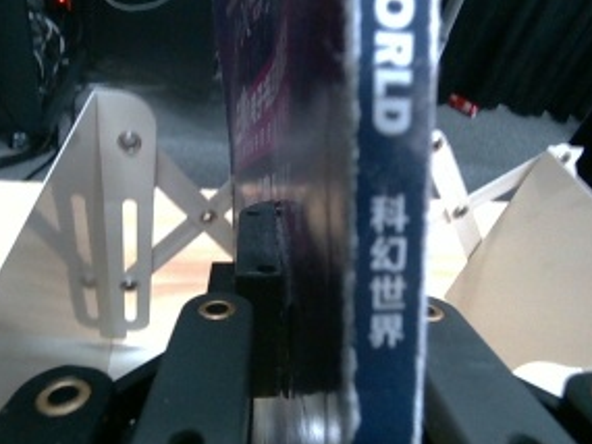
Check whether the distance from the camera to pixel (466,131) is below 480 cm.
yes

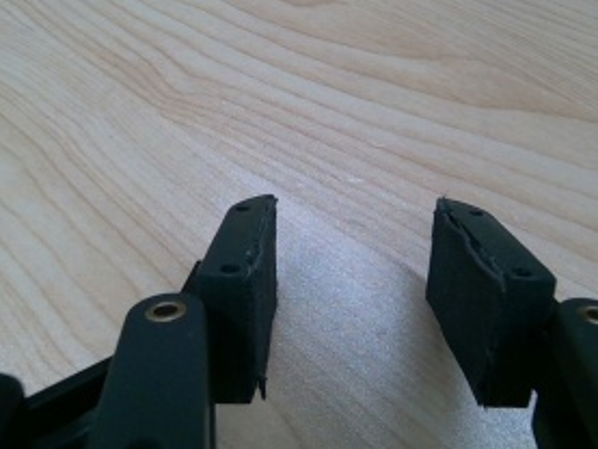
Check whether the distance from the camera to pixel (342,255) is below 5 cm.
no

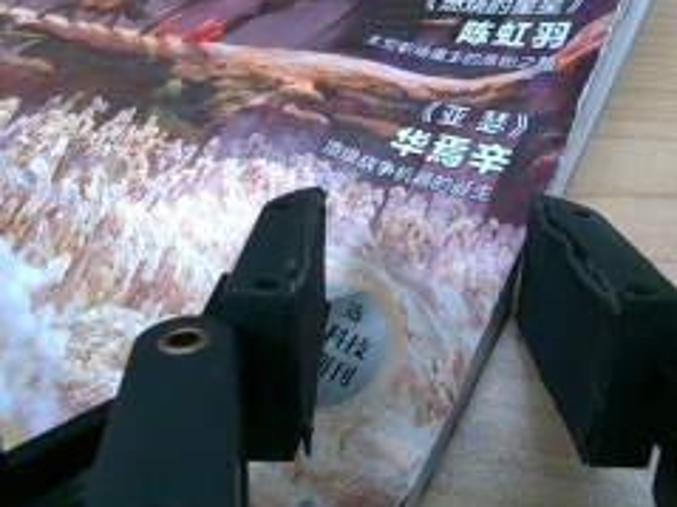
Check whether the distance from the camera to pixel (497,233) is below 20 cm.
yes

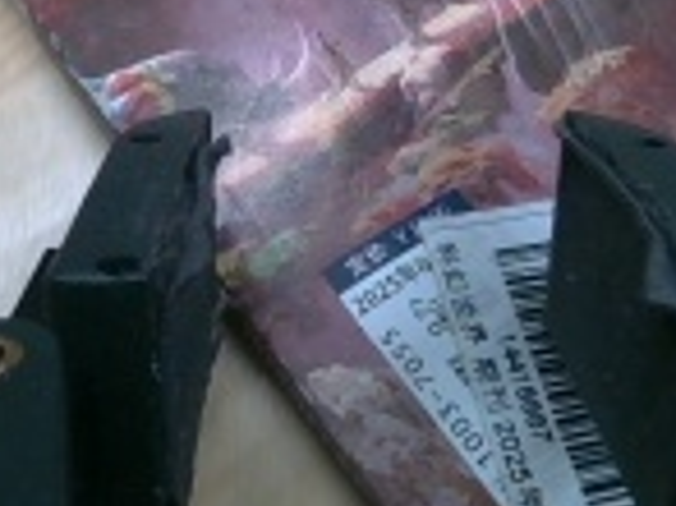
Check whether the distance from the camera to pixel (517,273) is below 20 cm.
yes

